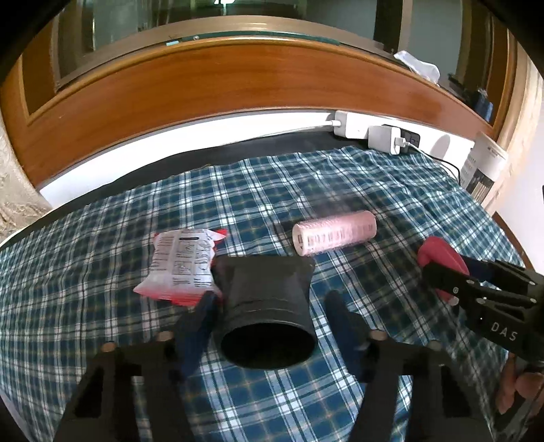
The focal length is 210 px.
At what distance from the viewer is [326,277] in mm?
154

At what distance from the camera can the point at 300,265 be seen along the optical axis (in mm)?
137

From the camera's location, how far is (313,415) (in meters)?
0.091

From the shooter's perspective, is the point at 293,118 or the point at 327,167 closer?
the point at 327,167

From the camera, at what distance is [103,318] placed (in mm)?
118

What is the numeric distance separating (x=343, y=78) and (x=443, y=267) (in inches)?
11.63

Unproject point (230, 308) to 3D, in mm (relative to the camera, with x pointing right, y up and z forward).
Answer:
(-20, -32, 93)

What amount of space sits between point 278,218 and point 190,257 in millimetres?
91

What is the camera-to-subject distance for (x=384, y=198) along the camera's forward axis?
0.220 meters

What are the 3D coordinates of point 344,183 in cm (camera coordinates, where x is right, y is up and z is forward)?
(8.5, 6.7, 23.5)

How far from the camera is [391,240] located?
18.0 centimetres

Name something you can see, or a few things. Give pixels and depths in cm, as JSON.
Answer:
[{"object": "black cup", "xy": [267, 306], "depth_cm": 8.8}, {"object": "plaid cloth", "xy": [101, 272], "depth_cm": 14.3}, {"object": "snack packet", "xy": [181, 263], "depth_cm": 12.6}]

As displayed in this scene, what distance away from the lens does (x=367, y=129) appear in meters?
0.292

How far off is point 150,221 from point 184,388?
6.19 inches

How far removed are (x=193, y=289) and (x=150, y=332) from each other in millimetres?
50

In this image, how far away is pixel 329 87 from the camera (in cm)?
25.0

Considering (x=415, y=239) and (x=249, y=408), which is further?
(x=415, y=239)

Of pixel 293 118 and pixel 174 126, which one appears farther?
pixel 293 118
